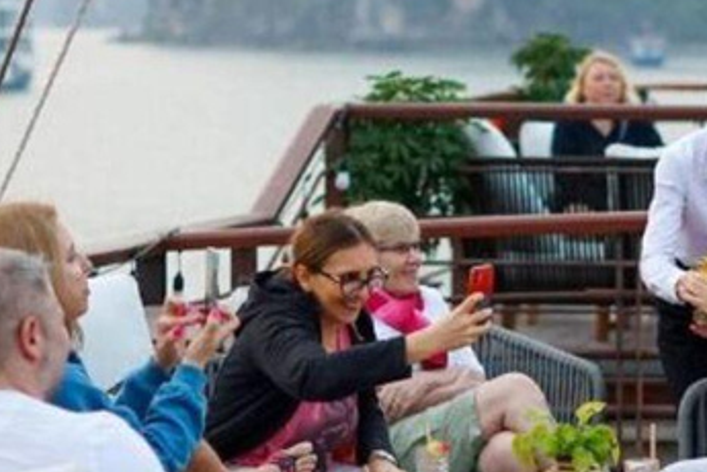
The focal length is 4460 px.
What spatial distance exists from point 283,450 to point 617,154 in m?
8.70

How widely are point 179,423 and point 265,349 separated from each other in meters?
1.56

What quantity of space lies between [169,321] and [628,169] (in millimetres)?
9435

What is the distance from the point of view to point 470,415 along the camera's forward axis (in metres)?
9.99

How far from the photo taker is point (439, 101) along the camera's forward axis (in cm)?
1716

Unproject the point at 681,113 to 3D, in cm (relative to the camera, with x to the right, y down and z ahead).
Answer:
(126, -47, 1715)

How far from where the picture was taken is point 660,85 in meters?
28.8

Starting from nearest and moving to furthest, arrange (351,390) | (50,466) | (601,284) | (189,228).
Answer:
1. (50,466)
2. (351,390)
3. (189,228)
4. (601,284)

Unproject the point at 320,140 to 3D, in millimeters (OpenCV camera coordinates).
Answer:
(-114, -330, 15444)

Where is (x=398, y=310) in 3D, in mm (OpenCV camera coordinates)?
(103, 172, 10227)

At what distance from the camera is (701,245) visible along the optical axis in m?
10.9

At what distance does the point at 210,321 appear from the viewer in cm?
729

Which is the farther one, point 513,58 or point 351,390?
point 513,58

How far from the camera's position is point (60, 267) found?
757 cm

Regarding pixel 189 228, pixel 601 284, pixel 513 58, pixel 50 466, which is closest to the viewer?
pixel 50 466

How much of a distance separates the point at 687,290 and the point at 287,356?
54.8 inches

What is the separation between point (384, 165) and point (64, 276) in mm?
9707

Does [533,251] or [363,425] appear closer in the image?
[363,425]

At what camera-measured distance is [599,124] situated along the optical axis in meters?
19.7

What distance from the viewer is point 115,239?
1141 centimetres

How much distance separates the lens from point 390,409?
10.1m

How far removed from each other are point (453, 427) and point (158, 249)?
1637 millimetres

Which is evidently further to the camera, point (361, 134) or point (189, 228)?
point (361, 134)
